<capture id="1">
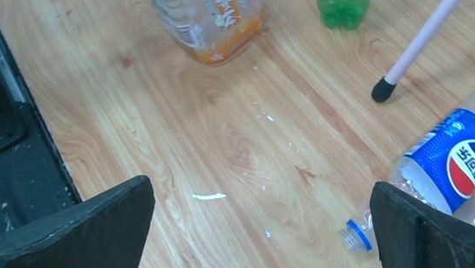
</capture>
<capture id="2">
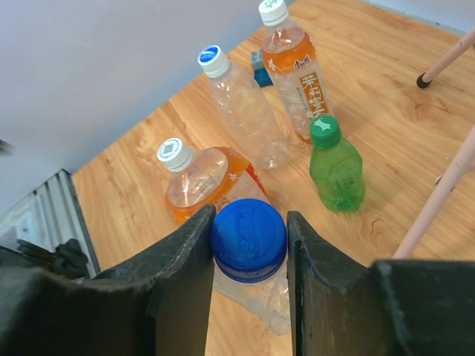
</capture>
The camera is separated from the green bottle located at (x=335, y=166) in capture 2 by 33.6 centimetres.
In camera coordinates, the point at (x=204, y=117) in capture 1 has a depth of 41.9 centimetres.
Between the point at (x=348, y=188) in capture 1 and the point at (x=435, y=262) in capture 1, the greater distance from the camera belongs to the point at (x=348, y=188) in capture 1.
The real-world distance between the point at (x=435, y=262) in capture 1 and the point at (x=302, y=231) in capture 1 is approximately 27.1 centimetres.
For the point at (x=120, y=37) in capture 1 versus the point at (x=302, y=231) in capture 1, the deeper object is the point at (x=120, y=37) in capture 1.
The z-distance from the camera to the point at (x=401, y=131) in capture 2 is 44.7 centimetres.
